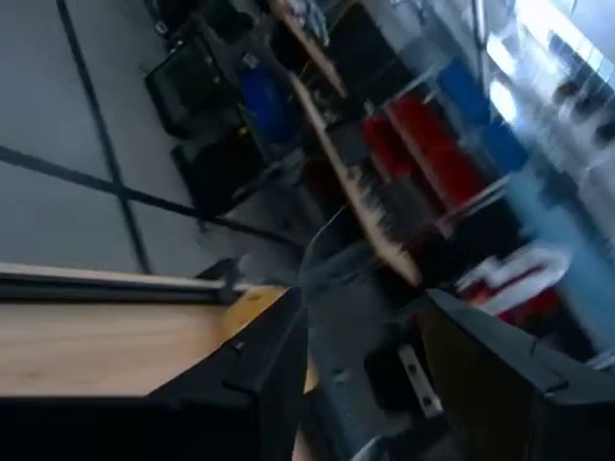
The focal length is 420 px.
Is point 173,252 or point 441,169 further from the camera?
point 441,169

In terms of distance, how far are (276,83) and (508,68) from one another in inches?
90.27

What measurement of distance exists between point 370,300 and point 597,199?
7.304ft

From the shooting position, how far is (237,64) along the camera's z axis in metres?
3.38

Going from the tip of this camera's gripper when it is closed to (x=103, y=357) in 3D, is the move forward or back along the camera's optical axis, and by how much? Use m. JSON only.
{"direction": "forward", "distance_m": 0.294}

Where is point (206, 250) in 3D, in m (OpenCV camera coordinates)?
(-0.550, 0.109, 2.306)

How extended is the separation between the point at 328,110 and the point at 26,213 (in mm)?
2430

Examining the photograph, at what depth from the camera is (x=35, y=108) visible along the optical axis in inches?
70.53

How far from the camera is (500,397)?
0.07 meters

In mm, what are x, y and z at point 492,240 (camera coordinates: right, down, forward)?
(1596, 83, 3500)

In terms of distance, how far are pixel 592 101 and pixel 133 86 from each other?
371.0 centimetres

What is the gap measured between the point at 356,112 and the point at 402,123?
2.008ft

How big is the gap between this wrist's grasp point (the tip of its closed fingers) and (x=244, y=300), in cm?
49.4

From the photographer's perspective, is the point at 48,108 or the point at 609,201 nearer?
the point at 48,108

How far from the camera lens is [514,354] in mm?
68

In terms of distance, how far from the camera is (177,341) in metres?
0.50

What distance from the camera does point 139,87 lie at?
105.30 inches

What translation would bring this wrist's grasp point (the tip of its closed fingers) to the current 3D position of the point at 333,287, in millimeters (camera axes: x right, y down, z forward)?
(207, 454, 3344)

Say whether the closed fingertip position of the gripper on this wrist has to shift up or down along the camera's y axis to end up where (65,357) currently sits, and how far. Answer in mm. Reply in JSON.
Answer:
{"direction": "down", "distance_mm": 93}

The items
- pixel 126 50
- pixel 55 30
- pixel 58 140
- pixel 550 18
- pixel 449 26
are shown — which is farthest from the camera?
pixel 449 26

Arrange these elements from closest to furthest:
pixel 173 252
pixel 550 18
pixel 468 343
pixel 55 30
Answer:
pixel 468 343, pixel 173 252, pixel 55 30, pixel 550 18

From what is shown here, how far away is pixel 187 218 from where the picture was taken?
7.605ft

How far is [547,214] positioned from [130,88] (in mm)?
3559

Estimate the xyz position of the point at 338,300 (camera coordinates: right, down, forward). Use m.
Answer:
(0.259, 0.571, 3.387)

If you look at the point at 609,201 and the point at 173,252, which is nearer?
the point at 173,252

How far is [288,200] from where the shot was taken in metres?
3.72

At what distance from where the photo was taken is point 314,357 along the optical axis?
0.72 m
